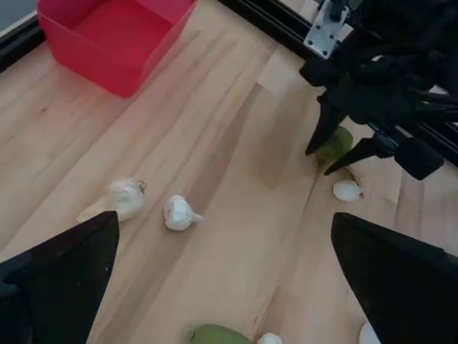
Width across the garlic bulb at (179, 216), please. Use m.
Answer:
~0.031 m
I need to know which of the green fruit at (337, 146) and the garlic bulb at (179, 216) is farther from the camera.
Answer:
the green fruit
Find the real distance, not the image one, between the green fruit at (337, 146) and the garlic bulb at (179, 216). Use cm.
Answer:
~24.4 cm
